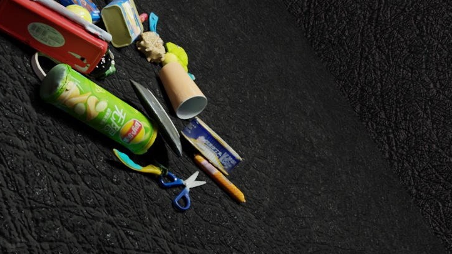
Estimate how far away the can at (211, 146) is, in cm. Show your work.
Edge pixels: (187, 123), (234, 167)
Real span across the view ≈ 13.9 cm
Apparent span = √((234 - 187)² + (167 - 123)²) = 64 px
Focal length ≈ 570 px
Depth = focal length × real span / apparent span = 570 × 13.9 / 64 = 123.8 cm
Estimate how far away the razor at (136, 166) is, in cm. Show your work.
Edge pixels: (113, 151), (167, 172)
Real span across the view ≈ 10.3 cm
Apparent span = √((167 - 113)² + (172 - 151)²) = 58 px
Depth = focal length × real span / apparent span = 570 × 10.3 / 58 = 101.2 cm
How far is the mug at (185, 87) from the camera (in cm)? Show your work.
Edge pixels: (161, 67), (198, 114)
Real span across the view ≈ 13.8 cm
Apparent span = √((198 - 161)² + (114 - 67)²) = 60 px
Depth = focal length × real span / apparent span = 570 × 13.8 / 60 = 131.1 cm
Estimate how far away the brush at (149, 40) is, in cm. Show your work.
Edge pixels: (149, 13), (161, 62)
Real span across the view ≈ 12.7 cm
Apparent span = √((161 - 149)² + (62 - 13)²) = 50 px
Depth = focal length × real span / apparent span = 570 × 12.7 / 50 = 144.8 cm
